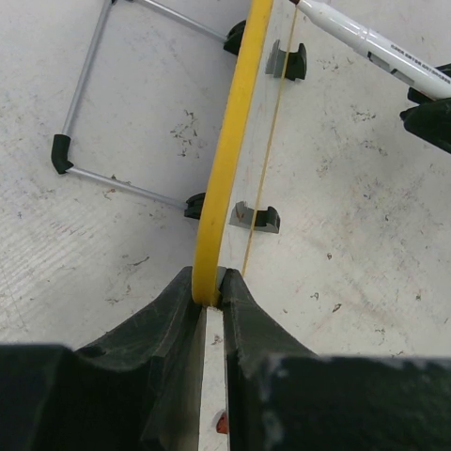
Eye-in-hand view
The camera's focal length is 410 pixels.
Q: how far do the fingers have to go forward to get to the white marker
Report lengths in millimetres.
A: Roughly 70 mm.
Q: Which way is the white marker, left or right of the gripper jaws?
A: Right.
